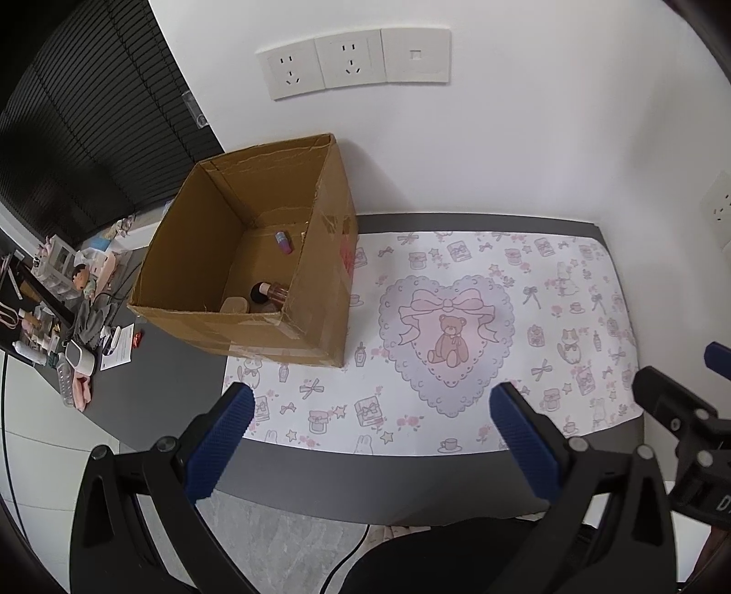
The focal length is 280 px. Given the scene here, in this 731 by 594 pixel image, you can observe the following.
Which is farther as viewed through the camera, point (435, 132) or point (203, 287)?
point (203, 287)

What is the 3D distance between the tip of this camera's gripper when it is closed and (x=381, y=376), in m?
0.286

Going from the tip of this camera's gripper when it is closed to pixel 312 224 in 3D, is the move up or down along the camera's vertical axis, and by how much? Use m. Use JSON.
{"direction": "up", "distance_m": 0.113}

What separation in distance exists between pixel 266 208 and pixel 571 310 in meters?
0.602

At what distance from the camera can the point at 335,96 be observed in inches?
12.05

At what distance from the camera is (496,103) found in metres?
0.292

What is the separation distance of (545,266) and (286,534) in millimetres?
1379

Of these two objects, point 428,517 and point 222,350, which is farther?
point 222,350

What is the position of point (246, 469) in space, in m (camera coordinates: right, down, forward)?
(-0.205, 0.273, 0.363)

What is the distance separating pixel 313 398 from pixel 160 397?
0.351m

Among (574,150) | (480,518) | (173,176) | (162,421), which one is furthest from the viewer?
(173,176)

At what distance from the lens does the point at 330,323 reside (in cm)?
35.2

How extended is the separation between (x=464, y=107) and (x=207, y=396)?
625mm

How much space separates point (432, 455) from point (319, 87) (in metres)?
0.530

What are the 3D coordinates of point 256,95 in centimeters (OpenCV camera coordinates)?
(-16.4, -29.1, 29.2)

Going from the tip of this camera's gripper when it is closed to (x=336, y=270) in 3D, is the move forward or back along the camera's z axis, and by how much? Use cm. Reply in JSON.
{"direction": "forward", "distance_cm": 23.7}

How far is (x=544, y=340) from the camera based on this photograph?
0.392 m

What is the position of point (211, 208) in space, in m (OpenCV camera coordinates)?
(-0.295, -0.171, 0.433)

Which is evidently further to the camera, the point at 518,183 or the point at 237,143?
the point at 518,183

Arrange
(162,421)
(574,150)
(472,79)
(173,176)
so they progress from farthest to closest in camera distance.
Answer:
(173,176)
(162,421)
(574,150)
(472,79)

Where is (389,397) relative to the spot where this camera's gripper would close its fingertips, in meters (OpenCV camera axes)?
(0.026, 0.104, 0.261)

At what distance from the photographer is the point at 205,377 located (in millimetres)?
437

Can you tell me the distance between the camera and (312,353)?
13.19 inches

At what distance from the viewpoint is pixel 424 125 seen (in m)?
0.347

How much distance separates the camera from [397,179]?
0.452 metres

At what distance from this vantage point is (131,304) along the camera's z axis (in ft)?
0.889

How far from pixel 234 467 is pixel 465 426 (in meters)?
0.376
